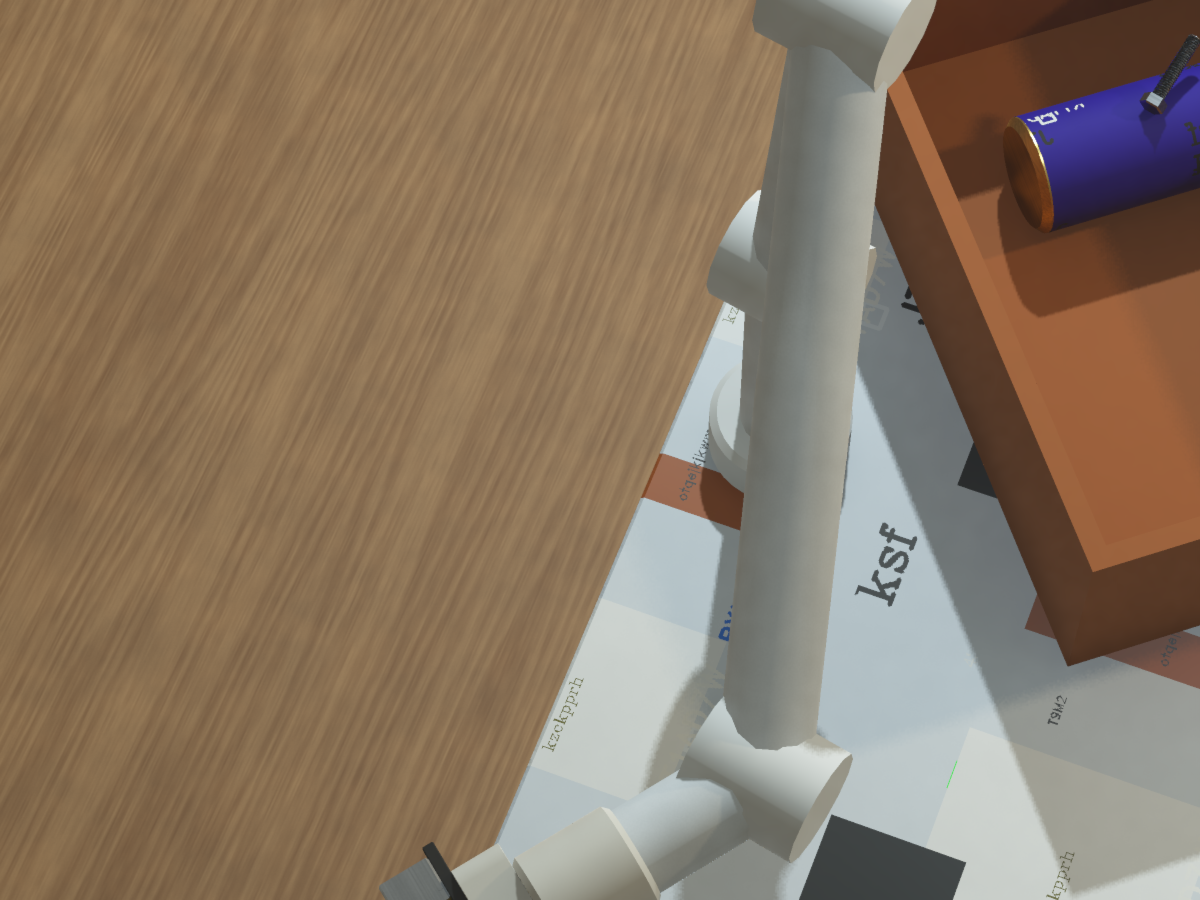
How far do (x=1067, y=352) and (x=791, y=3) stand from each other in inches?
17.00

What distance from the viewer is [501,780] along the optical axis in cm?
267.9

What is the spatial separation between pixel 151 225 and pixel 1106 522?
115.4cm

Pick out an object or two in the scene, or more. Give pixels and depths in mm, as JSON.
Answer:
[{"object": "bolt", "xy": [1169, 77], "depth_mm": 1973}]

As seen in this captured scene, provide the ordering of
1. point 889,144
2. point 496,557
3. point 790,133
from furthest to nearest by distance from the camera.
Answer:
point 496,557
point 889,144
point 790,133

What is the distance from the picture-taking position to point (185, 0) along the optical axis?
2.983 meters

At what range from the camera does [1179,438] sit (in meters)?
1.965

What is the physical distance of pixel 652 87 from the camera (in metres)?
2.941

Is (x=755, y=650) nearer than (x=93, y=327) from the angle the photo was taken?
Yes

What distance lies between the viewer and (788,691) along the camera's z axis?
1.676m

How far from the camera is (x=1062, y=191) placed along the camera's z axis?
1972 mm

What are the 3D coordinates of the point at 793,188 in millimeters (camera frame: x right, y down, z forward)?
(87, -117, 1639)

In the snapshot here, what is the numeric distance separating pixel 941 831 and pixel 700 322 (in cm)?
102.3

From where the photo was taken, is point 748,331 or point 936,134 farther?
point 936,134

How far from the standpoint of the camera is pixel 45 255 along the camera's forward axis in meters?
2.879

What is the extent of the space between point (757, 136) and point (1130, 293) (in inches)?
37.18

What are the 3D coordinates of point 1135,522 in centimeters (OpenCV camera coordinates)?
(28.5, 3.9, 194.4)

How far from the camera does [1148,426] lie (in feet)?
6.459
